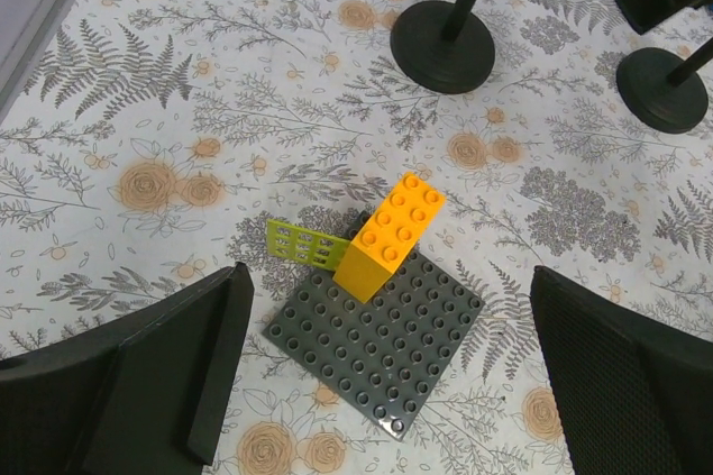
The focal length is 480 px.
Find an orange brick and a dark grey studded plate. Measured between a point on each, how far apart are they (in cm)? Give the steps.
Orange brick: at (393, 234), depth ≈ 29.6 cm
Dark grey studded plate: at (383, 335), depth ≈ 36.7 cm
Difference across the image ≈ 8.1 cm
Depth difference = 36.7 - 29.6 = 7.1 cm
Total distance = √(difference across the image² + depth difference²) = √(8.1² + 7.1²) = 10.8 cm
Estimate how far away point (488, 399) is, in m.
0.378
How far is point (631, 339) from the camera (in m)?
0.086
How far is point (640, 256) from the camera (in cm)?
46.1
